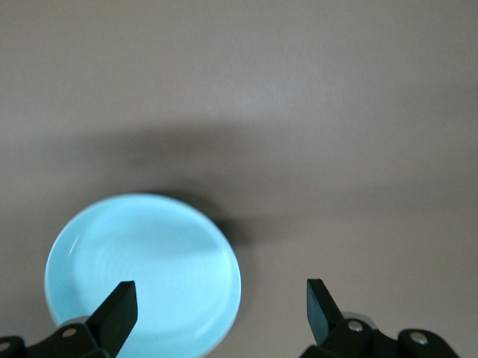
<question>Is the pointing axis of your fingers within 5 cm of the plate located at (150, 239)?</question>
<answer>No</answer>
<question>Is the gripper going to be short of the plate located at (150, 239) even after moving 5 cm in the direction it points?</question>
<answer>Yes</answer>
